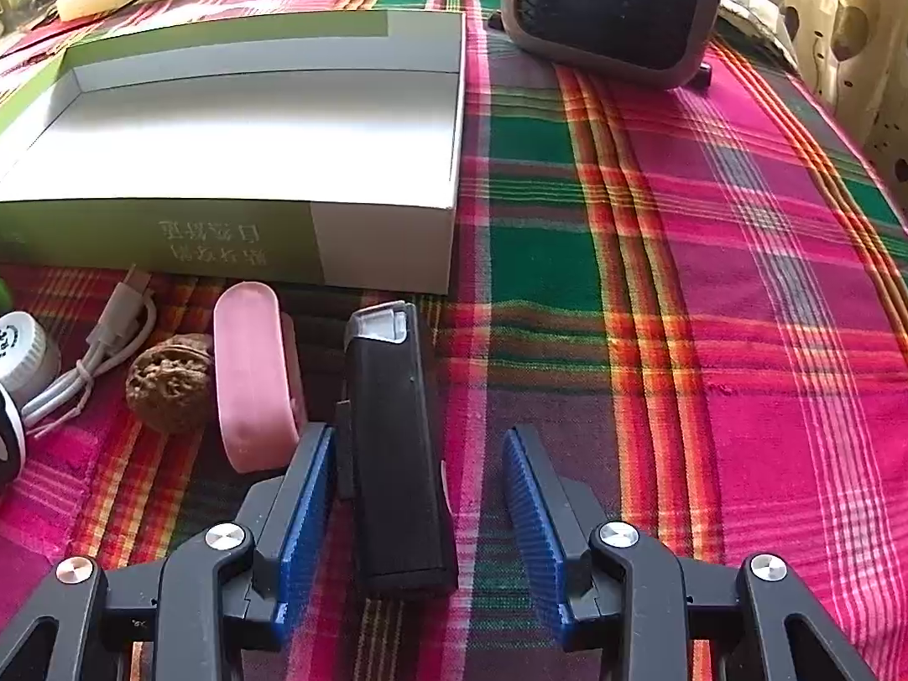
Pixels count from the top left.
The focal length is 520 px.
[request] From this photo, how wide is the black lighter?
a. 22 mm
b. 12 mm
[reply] a.
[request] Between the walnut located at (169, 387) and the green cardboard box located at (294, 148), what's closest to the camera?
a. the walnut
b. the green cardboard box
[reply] a.
